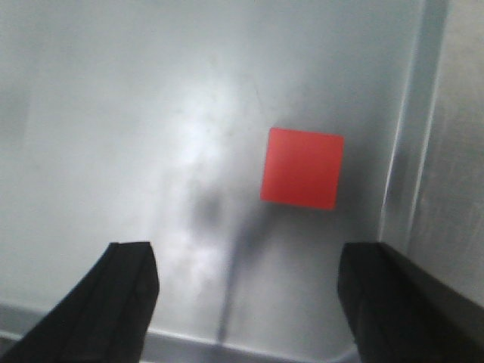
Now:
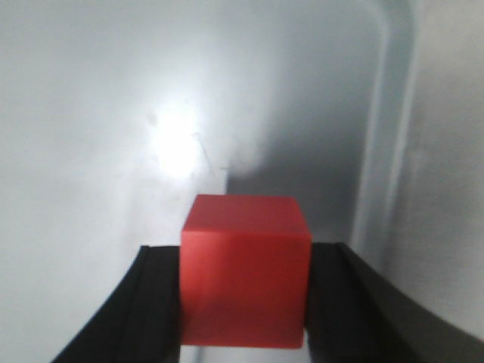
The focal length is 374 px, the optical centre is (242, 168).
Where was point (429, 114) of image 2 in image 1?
[459, 69]
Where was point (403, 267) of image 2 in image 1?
[431, 207]
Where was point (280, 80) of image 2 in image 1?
[327, 32]
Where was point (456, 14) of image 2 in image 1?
out of view
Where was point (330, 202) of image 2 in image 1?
[367, 143]
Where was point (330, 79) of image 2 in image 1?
[372, 32]
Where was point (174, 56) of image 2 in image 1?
[236, 8]
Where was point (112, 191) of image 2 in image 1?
[174, 125]
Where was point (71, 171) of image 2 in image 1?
[140, 105]
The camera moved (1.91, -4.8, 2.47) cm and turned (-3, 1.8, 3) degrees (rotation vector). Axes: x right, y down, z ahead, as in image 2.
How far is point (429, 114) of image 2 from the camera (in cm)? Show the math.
Same point in image 1: (459, 69)
Lens distortion: small
With the camera's turn undone = (459, 69) rotated by (3, -1.8, -3) degrees = (441, 39)
Shift in y = 39 - 114 = -75 px
Pixels from centre = 39 - 168 = -129 px
Depth = (focal length * move down - pixels from centre * move ahead) / shift = (374 * (-4.8) - (-129) * 2.47) / (-75) = (-1795.2 - (-318.63)) / (-75) = -1476.57 / (-75) = 19.7 cm
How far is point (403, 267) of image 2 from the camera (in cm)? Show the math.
Same point in image 1: (431, 207)
Lens distortion: small
With the camera's turn undone = (431, 207) rotated by (3, -1.8, -3) degrees = (417, 177)
Shift in y = 177 - 267 = -90 px
Pixels from centre = 177 - 168 = 9 px
Depth = (focal length * move down - pixels from centre * move ahead) / shift = (374 * (-4.8) - 9 * 2.47) / (-90) = (-1795.2 - 22.23) / (-90) = -1817.43 / (-90) = 20.2 cm
